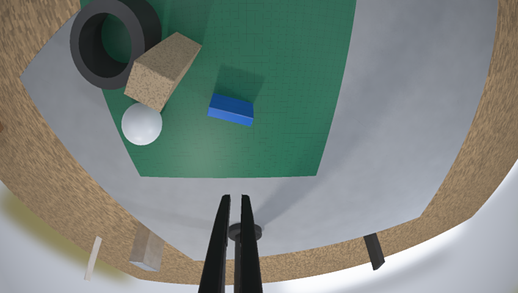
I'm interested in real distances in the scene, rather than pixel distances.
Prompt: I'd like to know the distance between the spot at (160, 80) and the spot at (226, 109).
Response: 11.1 centimeters

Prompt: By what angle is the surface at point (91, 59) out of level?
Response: 90°

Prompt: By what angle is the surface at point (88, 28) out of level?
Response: 90°

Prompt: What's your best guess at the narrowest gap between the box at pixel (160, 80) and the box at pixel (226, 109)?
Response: 4.6 centimeters

